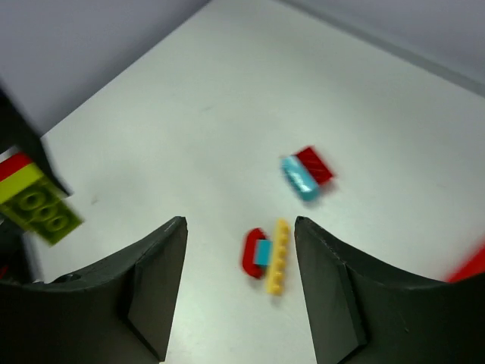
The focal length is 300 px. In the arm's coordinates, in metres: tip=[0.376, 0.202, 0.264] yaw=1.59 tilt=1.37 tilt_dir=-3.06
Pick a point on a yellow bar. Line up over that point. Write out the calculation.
Yellow bar: pixel (276, 258)
Where the gripper would land: (302, 297)
Error right in the image ~ -0.023 m
Error up in the image ~ 0.042 m
Image right, in the arm's axes = (cos(yaw), sin(yaw)) = (cos(1.59), sin(1.59)) = (-0.019, 1.000)
Image up, in the arm's axes = (-sin(yaw), cos(yaw)) = (-1.000, -0.019)
Move = error right * image right + error up * image up = -0.023 * (-0.019, 1.000) + 0.042 * (-1.000, -0.019) = (-0.042, -0.024) m
Goal = tip + move = (0.376, 0.202) + (-0.042, -0.024) = (0.334, 0.178) m
Distance to move = sqrt((-0.042)**2 + (-0.024)**2) = 0.048 m
Lined up before the move (within 0.02 m)? 0.048 >= 0.02, so no
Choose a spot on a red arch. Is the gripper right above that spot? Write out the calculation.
Red arch: pixel (250, 252)
Where the gripper would land: (302, 297)
Error right in the image ~ -0.057 m
Error up in the image ~ 0.052 m
Image right, in the arm's axes = (cos(yaw), sin(yaw)) = (cos(1.59), sin(1.59)) = (-0.019, 1.000)
Image up, in the arm's axes = (-sin(yaw), cos(yaw)) = (-1.000, -0.019)
Move = error right * image right + error up * image up = -0.057 * (-0.019, 1.000) + 0.052 * (-1.000, -0.019) = (-0.051, -0.058) m
Goal = tip + move = (0.376, 0.202) + (-0.051, -0.058) = (0.325, 0.144) m
Distance to move = sqrt((-0.051)**2 + (-0.058)**2) = 0.077 m
Lined up (within 0.02 m)? 0.077 >= 0.02, so no
